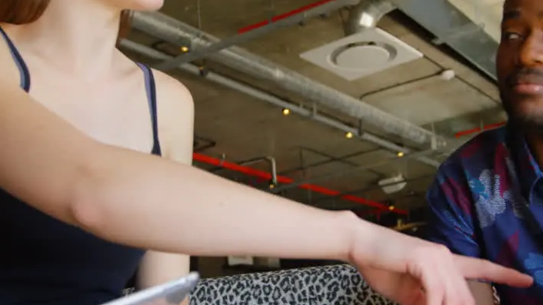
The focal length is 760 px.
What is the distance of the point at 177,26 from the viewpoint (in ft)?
17.2

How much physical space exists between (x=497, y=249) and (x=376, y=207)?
1214 cm

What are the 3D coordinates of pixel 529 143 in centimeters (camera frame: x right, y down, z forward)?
(51, -2, 149)

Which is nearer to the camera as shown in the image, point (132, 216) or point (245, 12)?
point (132, 216)

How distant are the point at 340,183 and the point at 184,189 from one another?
11009 mm

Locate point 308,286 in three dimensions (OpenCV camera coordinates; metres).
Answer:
(0.08, 0.28, 1.59)

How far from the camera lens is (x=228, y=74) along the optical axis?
6895 mm

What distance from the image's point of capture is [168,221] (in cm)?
63

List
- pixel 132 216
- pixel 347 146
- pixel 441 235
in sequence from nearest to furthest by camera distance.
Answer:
pixel 132 216 < pixel 441 235 < pixel 347 146

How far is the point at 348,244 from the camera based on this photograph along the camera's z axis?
0.67 meters

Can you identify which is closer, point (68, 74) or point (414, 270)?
point (414, 270)

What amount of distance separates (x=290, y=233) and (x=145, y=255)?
0.56 meters

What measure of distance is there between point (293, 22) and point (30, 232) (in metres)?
4.42

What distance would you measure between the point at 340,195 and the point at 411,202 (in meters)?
1.95

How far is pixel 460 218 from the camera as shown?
1440mm

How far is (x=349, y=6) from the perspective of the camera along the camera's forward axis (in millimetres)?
5204

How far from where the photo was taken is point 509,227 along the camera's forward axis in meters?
1.40

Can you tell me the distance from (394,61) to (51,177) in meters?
5.15

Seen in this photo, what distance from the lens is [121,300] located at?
69 cm

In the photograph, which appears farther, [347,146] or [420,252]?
[347,146]

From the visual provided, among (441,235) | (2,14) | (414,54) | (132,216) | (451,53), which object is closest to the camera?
(132,216)

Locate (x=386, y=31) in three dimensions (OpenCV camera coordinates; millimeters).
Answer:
(856, -899, 5632)

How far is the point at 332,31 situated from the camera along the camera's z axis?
20.1 ft
